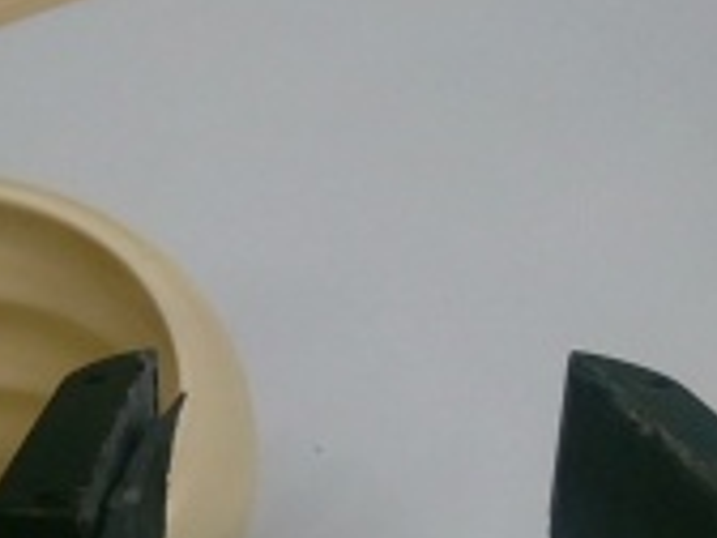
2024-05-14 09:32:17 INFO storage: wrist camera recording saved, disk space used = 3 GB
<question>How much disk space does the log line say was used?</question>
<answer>The log line says 3 GB of disk space was used.</answer>
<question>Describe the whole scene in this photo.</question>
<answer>The view looks onto a plain, light grey surface with a rounded cream or tan dish partly visible at the left. Two dark, worn gripper fingers come in from the bottom, one of them overlapping the dish. A bit of another tan object shows in the top left corner.</answer>
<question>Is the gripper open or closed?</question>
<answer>It is open.</answer>
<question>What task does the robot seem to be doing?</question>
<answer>Possibly reaching to grasp a dish.</answer>
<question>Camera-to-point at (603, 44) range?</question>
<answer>16.3 inches</answer>
